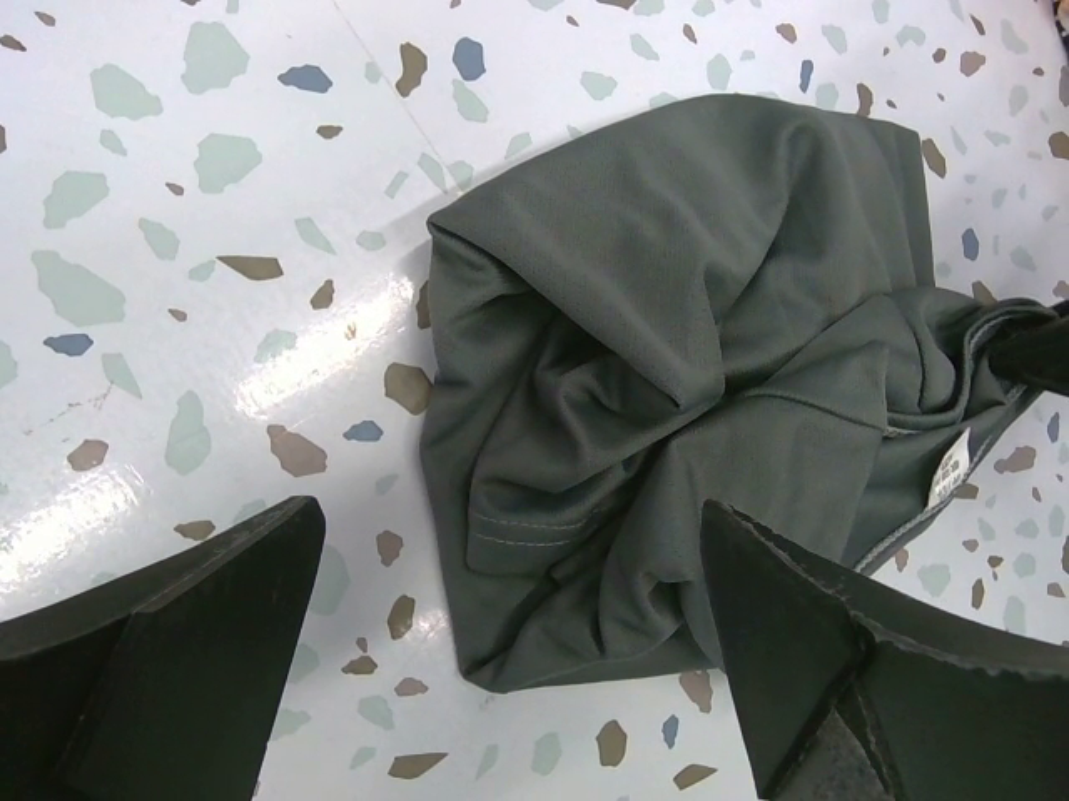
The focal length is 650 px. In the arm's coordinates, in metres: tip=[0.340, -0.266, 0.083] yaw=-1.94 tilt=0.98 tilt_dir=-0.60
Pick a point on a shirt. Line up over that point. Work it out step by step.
Shirt: pixel (702, 351)
Spot straight below the gripper: (453, 500)
Error right in the image ≈ 0.065 m
Error up in the image ≈ 0.045 m
Image right, in the arm's axes = (cos(yaw), sin(yaw)) = (cos(-1.94), sin(-1.94)) = (-0.361, -0.933)
Image up, in the arm's axes = (-sin(yaw), cos(yaw)) = (0.933, -0.361)
Move = error right × image right + error up × image up = 0.065 × (-0.361, -0.933) + 0.045 × (0.933, -0.361) = (0.019, -0.077) m
New position = tip + move = (0.340, -0.266) + (0.019, -0.077) = (0.359, -0.343) m
Length of the move = √(0.019² + (-0.077)²) = 0.079 m
Lined up to begin with (within 0.02 m)? 0.079 ≥ 0.02, so no
